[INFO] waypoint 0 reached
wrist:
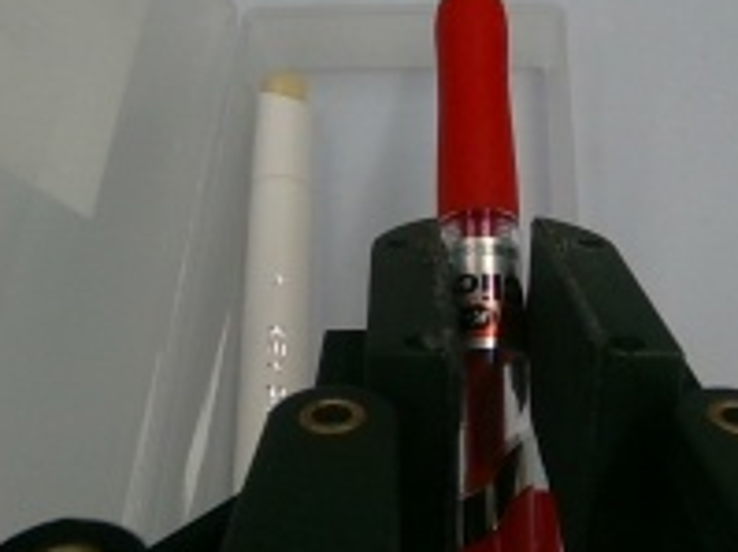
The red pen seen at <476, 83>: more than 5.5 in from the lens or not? No.
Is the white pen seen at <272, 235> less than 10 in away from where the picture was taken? Yes.
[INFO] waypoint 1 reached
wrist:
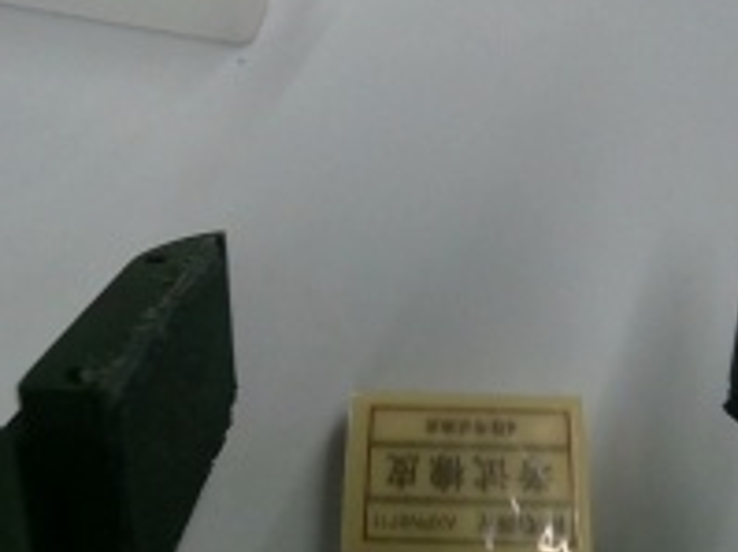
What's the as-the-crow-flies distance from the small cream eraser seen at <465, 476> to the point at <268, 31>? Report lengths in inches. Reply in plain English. Straight-line distance, the small cream eraser seen at <465, 476> to the point at <268, 31>: 3.8 in.
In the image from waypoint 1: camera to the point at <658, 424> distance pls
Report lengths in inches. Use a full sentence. The depth at the point at <658, 424> is 4.8 in.
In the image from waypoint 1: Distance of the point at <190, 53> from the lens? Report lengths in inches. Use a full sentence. The depth of the point at <190, 53> is 6.2 in.
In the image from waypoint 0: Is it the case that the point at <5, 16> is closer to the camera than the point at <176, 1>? Yes.
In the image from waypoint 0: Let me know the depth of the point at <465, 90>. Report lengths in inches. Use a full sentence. In camera coordinates, the point at <465, 90> has a depth of 3.9 in.
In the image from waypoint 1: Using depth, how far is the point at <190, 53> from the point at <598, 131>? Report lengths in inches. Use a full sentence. The Euclidean distance from the point at <190, 53> to the point at <598, 131> measures 3.2 in.
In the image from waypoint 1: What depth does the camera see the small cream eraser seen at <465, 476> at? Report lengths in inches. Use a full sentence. The small cream eraser seen at <465, 476> is at a depth of 4.3 in.
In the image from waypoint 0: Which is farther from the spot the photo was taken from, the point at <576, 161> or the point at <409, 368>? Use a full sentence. Between the point at <576, 161> and the point at <409, 368>, the greater distance from the camera belongs to the point at <576, 161>.
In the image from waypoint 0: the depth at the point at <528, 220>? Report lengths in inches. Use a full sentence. The photo places the point at <528, 220> at a depth of 6.7 in.
